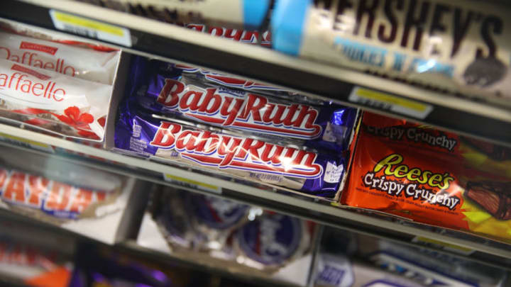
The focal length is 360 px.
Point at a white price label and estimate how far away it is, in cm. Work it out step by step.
Position in the image: (389, 103)
Edge pixels: (350, 93), (430, 112)
Apparent size = sqrt((430 - 350)**2 + (112 - 93)**2) = 82 px
Real size ~ 5.2 cm
Distance = focal length * real size / apparent size = 360 * 5.2 / 82 = 22.8 cm
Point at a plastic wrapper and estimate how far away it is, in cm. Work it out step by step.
Position in the image: (228, 152)
Edge pixels: (117, 126), (341, 179)
Apparent size = sqrt((341 - 117)**2 + (179 - 126)**2) = 230 px
Real size ~ 19.0 cm
Distance = focal length * real size / apparent size = 360 * 19.0 / 230 = 29.7 cm
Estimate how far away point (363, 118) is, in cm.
30.9
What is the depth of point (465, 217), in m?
0.28
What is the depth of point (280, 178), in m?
0.29
